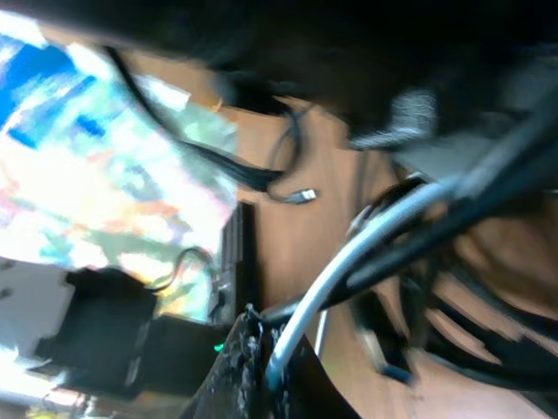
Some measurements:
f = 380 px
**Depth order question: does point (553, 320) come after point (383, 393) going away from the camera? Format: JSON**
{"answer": false}

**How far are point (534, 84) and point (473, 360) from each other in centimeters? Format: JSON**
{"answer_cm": 12.2}

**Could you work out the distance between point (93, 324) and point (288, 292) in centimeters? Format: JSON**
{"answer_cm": 15.1}

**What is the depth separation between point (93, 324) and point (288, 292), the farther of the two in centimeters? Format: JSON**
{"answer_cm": 6.2}

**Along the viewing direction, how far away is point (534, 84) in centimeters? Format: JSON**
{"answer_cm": 7.6}

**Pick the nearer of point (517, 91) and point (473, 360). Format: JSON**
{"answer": "point (517, 91)"}

